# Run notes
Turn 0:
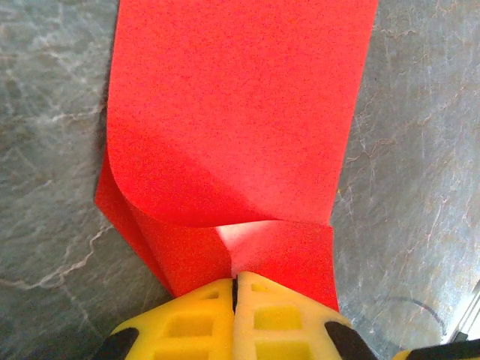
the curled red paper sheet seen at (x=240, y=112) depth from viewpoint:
0.087 meters
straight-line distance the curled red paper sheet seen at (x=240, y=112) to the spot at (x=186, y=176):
0.025 meters
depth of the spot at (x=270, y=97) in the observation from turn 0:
0.094 meters
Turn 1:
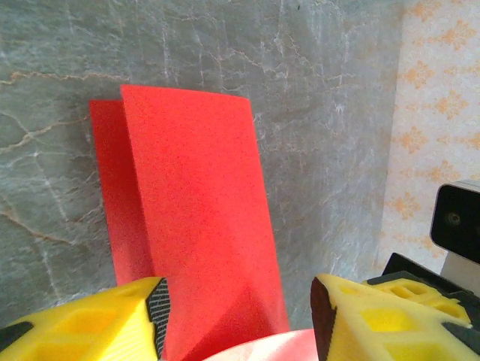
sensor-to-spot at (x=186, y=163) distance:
0.124 meters
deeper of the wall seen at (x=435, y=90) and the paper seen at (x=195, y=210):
the wall
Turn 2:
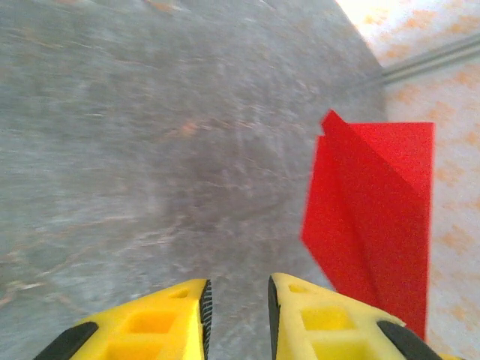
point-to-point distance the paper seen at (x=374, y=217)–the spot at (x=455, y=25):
0.616 meters
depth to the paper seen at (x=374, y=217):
0.205 meters
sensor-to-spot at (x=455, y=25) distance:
0.588 meters
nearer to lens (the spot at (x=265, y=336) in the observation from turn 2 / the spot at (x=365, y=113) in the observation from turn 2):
the spot at (x=265, y=336) in the observation from turn 2
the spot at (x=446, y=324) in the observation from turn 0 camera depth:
0.326 meters
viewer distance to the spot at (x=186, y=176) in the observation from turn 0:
0.078 meters
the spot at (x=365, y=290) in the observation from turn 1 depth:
0.077 meters
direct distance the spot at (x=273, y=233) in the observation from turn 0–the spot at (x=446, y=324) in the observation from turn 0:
0.345 meters
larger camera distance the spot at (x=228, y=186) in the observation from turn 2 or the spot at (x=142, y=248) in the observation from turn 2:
the spot at (x=228, y=186) in the observation from turn 2
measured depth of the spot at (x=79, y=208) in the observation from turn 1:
0.097 meters
